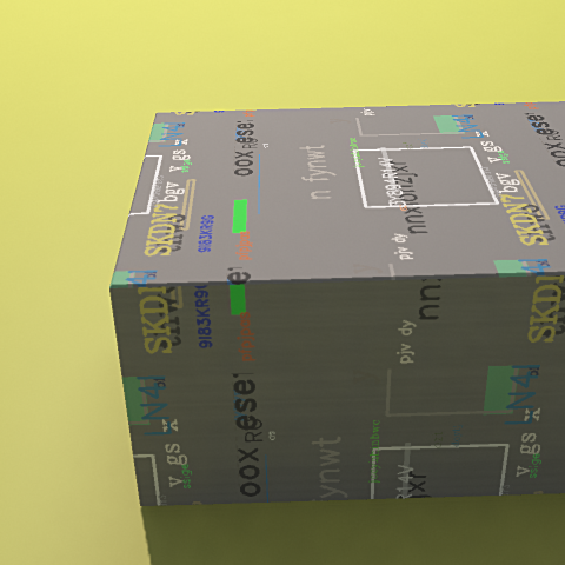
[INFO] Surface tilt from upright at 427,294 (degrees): 0 degrees
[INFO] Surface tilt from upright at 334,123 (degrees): 90 degrees
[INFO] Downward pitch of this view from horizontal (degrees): 32 degrees
